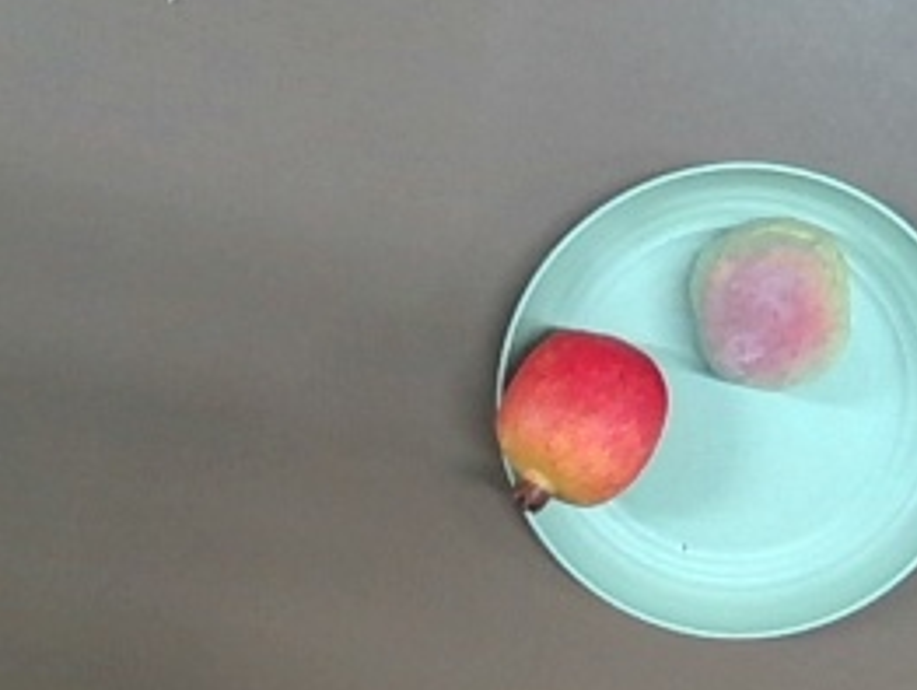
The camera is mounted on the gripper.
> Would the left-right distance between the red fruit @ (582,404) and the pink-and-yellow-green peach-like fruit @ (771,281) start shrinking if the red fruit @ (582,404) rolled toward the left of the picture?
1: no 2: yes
1
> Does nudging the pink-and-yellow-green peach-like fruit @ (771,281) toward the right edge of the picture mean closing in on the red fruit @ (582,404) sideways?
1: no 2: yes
1
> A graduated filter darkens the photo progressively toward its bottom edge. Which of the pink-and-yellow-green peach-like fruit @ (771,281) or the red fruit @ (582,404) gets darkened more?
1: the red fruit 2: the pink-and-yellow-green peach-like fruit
1
